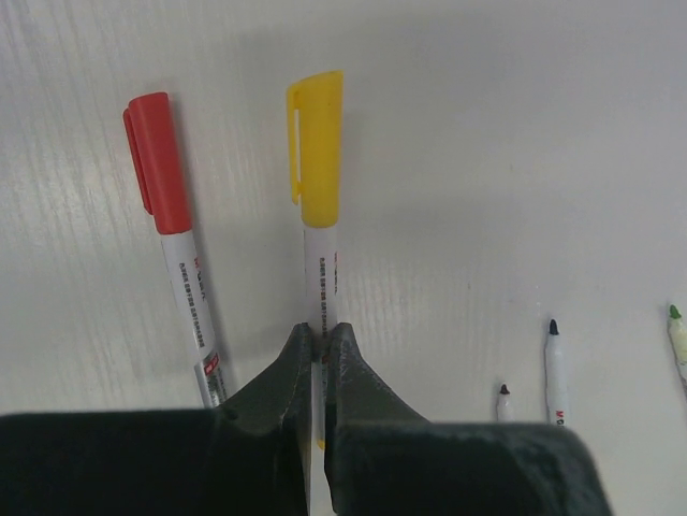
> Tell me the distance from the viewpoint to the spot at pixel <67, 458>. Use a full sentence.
The spot at pixel <67, 458> appears at a camera distance of 3.1cm.
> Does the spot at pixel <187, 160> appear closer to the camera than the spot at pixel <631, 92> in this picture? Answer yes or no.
yes
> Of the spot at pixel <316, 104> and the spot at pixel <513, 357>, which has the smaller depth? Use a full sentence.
The nearer to the camera, of the spot at pixel <316, 104> and the spot at pixel <513, 357>, is the spot at pixel <316, 104>.
